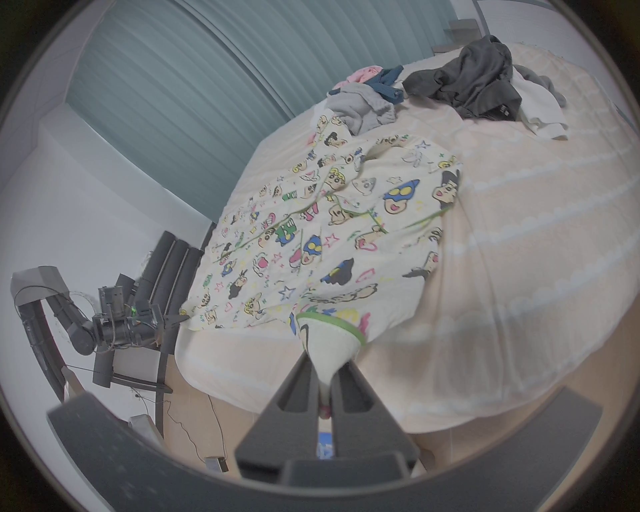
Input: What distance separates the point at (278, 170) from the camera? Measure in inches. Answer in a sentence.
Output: In camera coordinates, the point at (278, 170) has a depth of 22.1 inches.
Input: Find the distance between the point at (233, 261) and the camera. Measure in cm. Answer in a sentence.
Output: The z-distance from the camera to the point at (233, 261) is 39.5 centimetres.
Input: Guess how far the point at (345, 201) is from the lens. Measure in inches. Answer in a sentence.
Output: The camera sees the point at (345, 201) at a depth of 10.6 inches.
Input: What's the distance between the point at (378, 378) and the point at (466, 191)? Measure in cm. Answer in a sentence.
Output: The straight-line distance between the point at (378, 378) and the point at (466, 191) is 23.8 centimetres.
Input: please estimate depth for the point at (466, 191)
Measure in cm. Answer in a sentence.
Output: The camera sees the point at (466, 191) at a depth of 16.8 centimetres.
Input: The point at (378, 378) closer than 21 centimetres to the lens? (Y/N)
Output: Y
